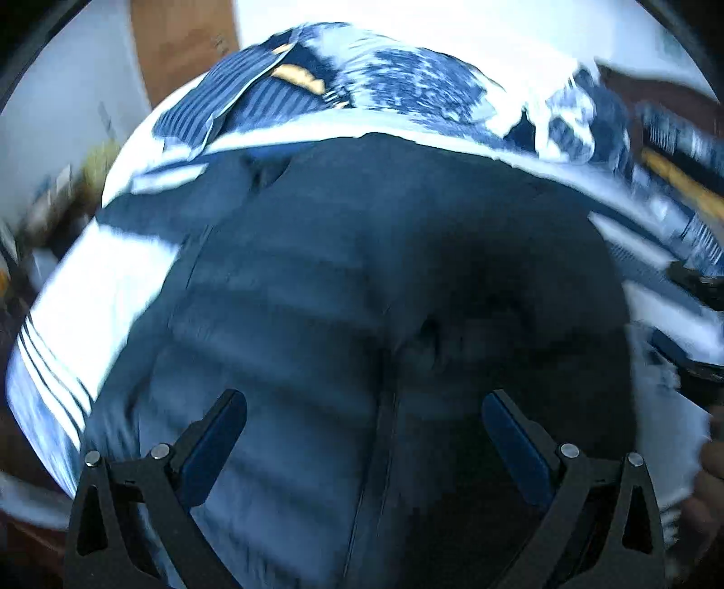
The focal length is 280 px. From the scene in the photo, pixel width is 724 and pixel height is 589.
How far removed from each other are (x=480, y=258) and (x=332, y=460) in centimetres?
18.9

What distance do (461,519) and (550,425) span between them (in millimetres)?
83

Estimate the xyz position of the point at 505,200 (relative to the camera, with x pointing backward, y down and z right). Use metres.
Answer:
(-0.261, -0.122, 0.157)

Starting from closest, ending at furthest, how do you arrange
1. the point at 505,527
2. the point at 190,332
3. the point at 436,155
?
1. the point at 505,527
2. the point at 190,332
3. the point at 436,155

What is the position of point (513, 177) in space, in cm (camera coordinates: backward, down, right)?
(-29.2, -17.4, 19.6)

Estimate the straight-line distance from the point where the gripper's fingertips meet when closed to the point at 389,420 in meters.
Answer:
0.034

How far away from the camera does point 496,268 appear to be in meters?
0.211

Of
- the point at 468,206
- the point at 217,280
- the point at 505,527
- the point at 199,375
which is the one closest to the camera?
the point at 505,527

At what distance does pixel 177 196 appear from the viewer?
0.312 metres

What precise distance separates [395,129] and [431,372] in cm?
52.1

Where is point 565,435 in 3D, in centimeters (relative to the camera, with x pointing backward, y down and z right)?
(-13.4, 8.1, 13.4)

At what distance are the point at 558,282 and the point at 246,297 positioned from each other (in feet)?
0.860

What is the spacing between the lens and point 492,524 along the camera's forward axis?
0.353 ft

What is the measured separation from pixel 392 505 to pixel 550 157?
71.1 centimetres

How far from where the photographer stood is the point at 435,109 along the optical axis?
544 millimetres

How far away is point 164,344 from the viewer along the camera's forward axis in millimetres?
182

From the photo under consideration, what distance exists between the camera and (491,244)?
0.741 feet

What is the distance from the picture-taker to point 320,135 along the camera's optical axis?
472 mm

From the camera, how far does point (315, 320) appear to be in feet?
0.608

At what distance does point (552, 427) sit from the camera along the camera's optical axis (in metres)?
0.138

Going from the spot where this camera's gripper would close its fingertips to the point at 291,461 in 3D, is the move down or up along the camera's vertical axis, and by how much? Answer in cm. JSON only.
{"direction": "down", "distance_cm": 4.7}

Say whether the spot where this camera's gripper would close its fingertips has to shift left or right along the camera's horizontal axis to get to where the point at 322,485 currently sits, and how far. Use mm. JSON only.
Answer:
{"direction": "left", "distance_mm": 21}

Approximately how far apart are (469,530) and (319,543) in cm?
8.0

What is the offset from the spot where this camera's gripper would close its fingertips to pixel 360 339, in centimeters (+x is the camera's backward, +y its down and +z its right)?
(-4.6, -1.7, -0.1)

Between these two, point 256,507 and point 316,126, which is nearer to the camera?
point 256,507

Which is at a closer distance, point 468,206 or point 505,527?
point 505,527

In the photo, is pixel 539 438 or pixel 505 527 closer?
pixel 539 438
